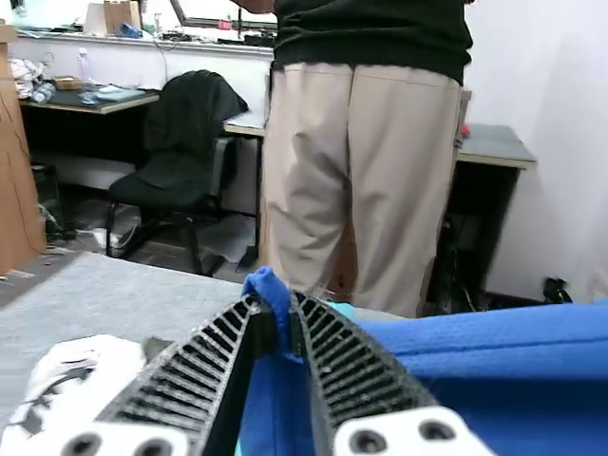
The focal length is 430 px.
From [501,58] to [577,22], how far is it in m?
0.230

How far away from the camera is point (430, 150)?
2.637ft

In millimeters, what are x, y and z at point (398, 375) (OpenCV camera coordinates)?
(22, 32, 89)

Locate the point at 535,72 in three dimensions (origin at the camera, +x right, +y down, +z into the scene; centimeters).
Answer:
(77.1, -47.6, 138.0)

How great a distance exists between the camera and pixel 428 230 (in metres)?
0.882

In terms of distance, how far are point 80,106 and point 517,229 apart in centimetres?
171.5

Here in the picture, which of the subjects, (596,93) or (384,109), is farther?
(596,93)

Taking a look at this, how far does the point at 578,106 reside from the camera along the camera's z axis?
4.382ft

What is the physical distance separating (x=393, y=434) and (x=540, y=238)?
168.9 centimetres

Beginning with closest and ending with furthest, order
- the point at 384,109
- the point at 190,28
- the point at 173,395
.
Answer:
the point at 173,395 < the point at 384,109 < the point at 190,28

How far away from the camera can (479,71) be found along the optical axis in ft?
4.862

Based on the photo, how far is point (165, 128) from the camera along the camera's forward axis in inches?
72.67

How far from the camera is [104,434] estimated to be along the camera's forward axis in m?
0.072

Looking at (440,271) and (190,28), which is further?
(190,28)

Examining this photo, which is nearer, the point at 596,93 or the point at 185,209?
the point at 596,93

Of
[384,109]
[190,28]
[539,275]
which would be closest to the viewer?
[384,109]

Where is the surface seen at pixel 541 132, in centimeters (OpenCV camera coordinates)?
(81.8, -29.5, 142.6)

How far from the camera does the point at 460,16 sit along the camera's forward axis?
0.737 m

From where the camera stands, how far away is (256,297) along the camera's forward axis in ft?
0.408

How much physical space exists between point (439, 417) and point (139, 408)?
55 mm

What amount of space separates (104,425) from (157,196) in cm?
160.7

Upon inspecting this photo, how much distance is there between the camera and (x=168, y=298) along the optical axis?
59.5 cm

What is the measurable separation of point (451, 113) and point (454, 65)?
84mm
